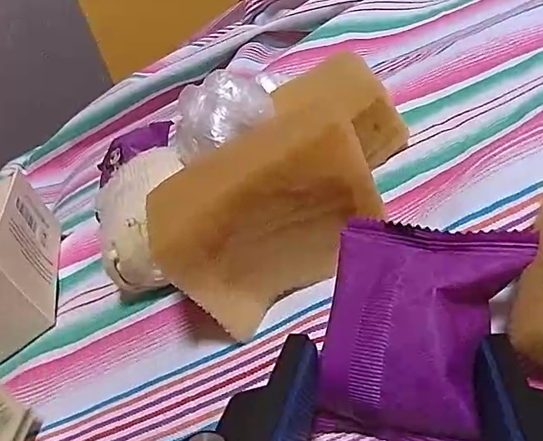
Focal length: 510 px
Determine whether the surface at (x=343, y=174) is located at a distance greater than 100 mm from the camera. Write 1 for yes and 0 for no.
1
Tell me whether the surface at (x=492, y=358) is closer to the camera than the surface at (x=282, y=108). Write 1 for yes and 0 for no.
1
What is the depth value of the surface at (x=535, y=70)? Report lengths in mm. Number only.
228
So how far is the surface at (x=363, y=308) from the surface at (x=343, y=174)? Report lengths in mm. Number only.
51
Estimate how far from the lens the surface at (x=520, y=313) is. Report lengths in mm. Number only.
109
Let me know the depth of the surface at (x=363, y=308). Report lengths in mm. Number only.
124
